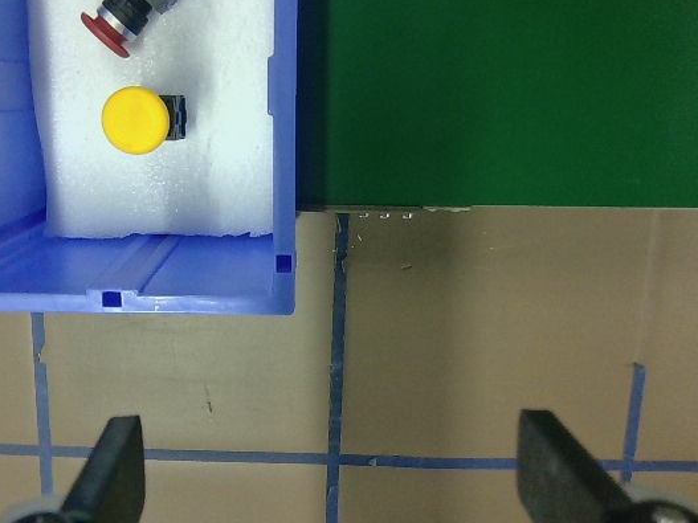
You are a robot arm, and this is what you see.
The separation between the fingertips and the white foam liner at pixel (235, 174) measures 0.284 meters.
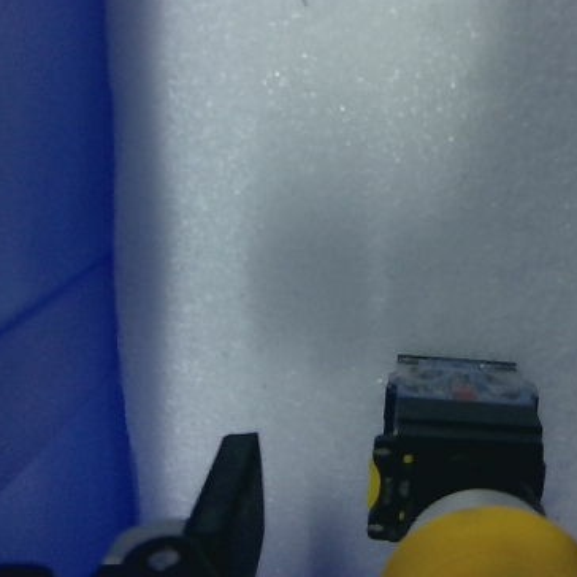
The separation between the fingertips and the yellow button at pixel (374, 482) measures 0.013 meters.
